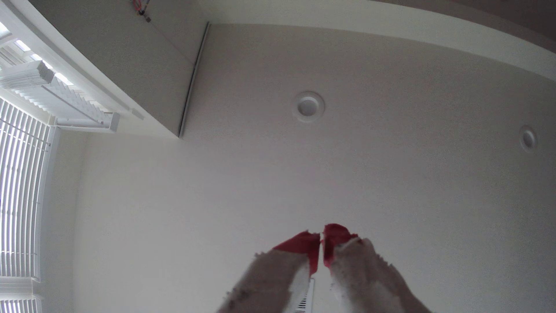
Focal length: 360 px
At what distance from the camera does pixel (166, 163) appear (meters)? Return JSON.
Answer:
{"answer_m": 1.23}
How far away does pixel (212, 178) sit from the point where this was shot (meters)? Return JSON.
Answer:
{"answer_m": 1.21}
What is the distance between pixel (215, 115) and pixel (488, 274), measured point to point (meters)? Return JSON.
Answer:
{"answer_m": 1.19}
